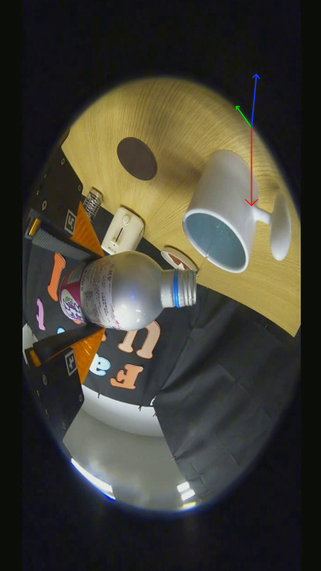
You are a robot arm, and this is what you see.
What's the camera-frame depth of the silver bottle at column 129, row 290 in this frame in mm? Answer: 94
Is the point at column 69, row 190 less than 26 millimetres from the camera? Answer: no
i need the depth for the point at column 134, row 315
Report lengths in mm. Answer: 99
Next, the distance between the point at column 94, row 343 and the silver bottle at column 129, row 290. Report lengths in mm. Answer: 62
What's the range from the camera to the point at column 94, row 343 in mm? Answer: 107
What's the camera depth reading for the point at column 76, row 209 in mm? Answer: 72
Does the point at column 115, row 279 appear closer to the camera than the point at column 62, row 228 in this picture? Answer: no
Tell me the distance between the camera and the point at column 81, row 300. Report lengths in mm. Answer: 104
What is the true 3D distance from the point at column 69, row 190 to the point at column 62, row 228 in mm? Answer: 27
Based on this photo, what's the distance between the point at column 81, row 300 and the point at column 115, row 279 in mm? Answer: 43
